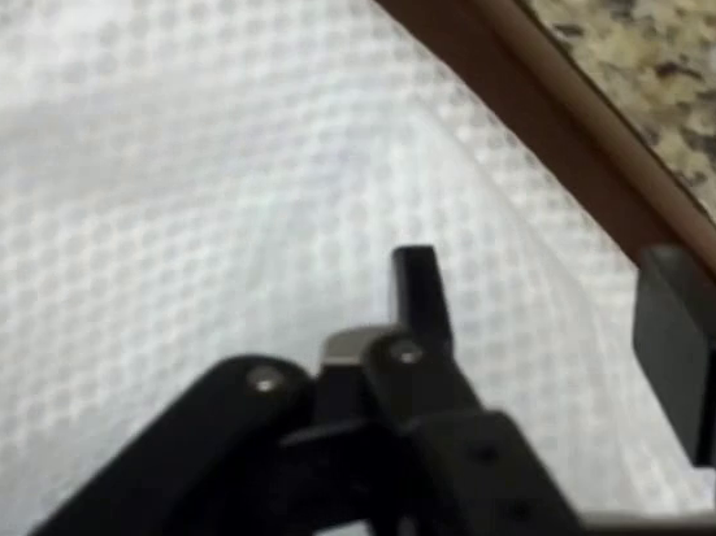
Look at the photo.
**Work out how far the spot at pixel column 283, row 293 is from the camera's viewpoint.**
9.0 inches

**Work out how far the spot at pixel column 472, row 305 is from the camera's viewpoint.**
9.5 inches

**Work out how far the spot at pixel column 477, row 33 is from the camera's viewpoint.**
9.6 inches

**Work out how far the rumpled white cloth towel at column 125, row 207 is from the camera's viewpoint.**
8.2 inches

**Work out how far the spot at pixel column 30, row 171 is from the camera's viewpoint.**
7.8 inches

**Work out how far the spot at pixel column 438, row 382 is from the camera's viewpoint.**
4.8 inches

